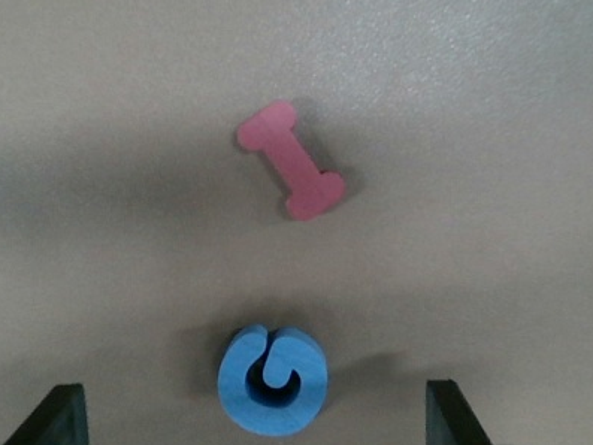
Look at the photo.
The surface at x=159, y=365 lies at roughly 17.6 centimetres from the camera.
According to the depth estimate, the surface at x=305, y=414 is 17.1 centimetres from the camera.
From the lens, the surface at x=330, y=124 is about 16.2 centimetres away.
